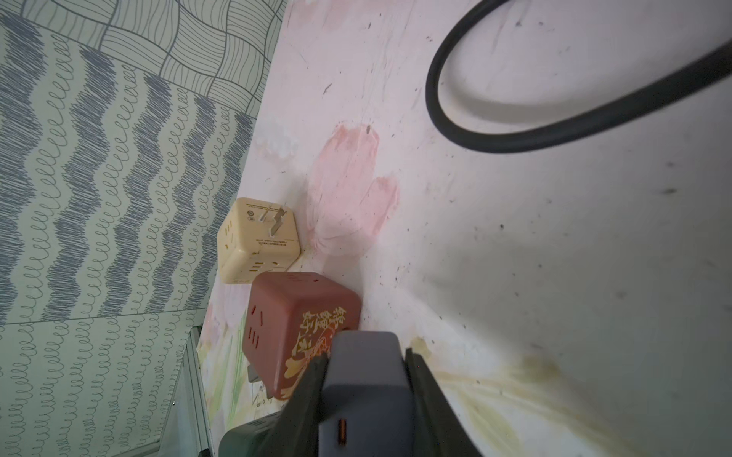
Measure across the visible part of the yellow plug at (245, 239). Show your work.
Actual span ≈ 7.4 cm
Endpoints: (217, 242), (298, 236)
Span in pixels = √((298 − 217)² + (242 − 236)²) = 81 px
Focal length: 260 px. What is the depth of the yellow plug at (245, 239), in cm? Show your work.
Distance = focal length × actual span ÷ span in pixels = 260 × 7.4 ÷ 81 = 23.8 cm
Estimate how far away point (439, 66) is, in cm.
14.3
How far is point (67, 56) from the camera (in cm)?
28.6
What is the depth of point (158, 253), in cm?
41.6
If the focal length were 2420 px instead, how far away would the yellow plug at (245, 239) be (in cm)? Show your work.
Distance = focal length × actual span ÷ span in pixels = 2420 × 7.4 ÷ 81 = 221.1 cm
